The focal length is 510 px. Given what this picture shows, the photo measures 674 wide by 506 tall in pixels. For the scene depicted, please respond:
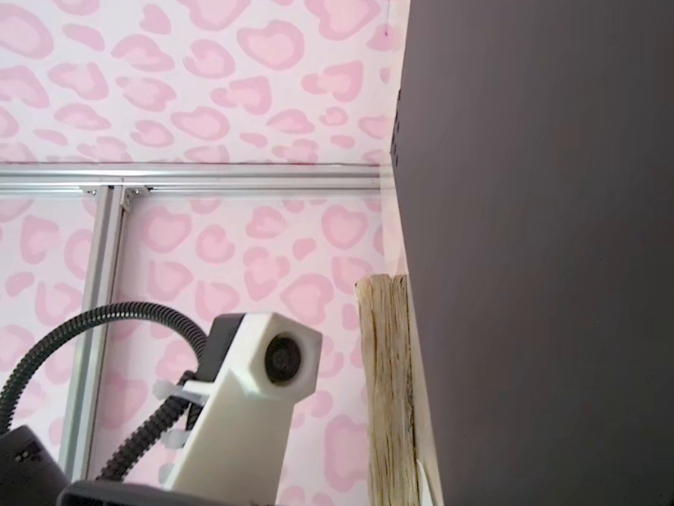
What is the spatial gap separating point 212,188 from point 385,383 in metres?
0.47

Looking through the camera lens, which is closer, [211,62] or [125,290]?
[211,62]

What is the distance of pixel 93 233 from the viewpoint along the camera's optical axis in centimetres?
75.4

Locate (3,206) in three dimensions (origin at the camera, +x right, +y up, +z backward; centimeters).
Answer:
(-46.7, 6.1, -80.4)

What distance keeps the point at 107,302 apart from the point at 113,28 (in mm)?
325

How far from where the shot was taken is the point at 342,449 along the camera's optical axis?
67.6 cm

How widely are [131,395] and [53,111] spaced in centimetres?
35.0

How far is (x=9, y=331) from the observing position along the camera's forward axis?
74.5cm

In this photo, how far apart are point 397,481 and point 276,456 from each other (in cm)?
21.8

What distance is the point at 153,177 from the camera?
780 millimetres

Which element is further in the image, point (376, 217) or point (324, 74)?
point (376, 217)

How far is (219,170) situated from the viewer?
0.78 meters

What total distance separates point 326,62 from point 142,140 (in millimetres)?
298

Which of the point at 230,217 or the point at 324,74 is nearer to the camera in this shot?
the point at 324,74

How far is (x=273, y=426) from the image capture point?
0.21 metres

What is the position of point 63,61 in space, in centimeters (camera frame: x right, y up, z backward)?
(-29.5, 19.8, -61.5)

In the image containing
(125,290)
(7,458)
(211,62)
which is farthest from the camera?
(125,290)

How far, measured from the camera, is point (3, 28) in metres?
0.58

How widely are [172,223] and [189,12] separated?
324 millimetres

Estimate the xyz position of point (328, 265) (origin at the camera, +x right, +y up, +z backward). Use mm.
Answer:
(-5, -19, -762)

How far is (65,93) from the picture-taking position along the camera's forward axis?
661 mm

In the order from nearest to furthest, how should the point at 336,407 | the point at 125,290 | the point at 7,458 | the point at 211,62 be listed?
the point at 7,458 → the point at 211,62 → the point at 336,407 → the point at 125,290

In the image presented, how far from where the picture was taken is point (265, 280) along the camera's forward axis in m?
0.76
